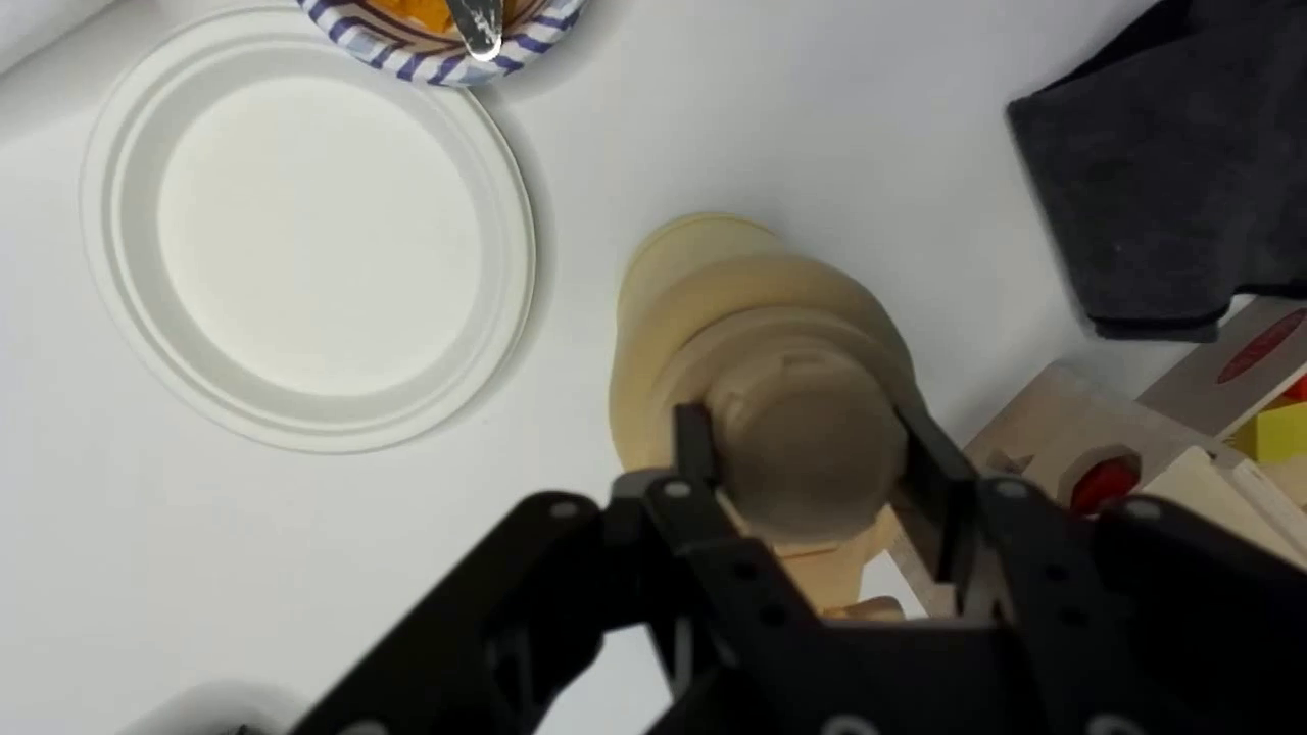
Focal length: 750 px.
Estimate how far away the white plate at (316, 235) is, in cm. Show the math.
Actual size ≈ 22.4 cm
Edge pixels: (91, 138), (517, 342)
Size in pixels = sqrt((517 - 91)^2 + (342 - 138)^2) = 472 px
Depth = focal length * actual size / size in pixels = 750 * 22.4 / 472 = 35.6 cm
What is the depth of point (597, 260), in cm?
39.5
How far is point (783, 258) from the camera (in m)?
0.19
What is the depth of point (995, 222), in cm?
39.2
